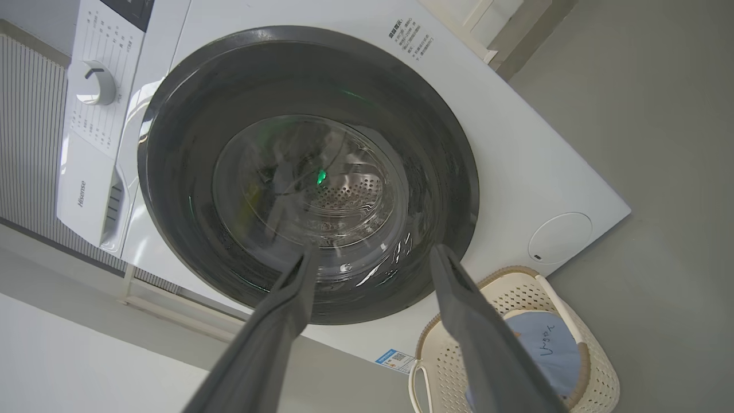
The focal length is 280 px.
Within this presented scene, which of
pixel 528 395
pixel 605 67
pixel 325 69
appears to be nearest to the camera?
pixel 528 395

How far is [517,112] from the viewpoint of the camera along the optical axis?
35.3 centimetres

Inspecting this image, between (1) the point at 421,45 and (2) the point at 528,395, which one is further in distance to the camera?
(1) the point at 421,45

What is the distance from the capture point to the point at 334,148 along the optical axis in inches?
16.83

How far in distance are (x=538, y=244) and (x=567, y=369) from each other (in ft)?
0.600

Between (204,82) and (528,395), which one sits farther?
(204,82)

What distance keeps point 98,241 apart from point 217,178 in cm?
26.1

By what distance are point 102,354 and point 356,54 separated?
1388mm

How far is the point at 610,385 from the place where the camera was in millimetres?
329

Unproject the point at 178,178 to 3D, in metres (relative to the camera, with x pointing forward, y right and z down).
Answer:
(0.380, -0.252, -0.038)

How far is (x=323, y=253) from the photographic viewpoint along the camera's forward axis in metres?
0.514

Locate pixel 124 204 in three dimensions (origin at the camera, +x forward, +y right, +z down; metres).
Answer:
(0.427, -0.368, -0.003)

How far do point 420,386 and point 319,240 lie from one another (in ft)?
1.007

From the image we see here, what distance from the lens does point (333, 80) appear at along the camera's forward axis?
312mm

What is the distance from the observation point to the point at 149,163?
1.183ft

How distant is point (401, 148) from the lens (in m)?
0.360

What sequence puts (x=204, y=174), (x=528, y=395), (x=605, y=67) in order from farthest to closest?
(x=605, y=67) → (x=204, y=174) → (x=528, y=395)

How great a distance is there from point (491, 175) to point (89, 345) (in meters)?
1.431

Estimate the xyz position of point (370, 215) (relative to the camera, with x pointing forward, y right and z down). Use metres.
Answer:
(0.486, 0.008, 0.017)

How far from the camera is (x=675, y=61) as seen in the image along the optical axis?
0.510 metres

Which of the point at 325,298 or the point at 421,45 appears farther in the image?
the point at 325,298

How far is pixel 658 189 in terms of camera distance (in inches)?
17.38

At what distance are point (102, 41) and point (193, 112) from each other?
0.133 metres
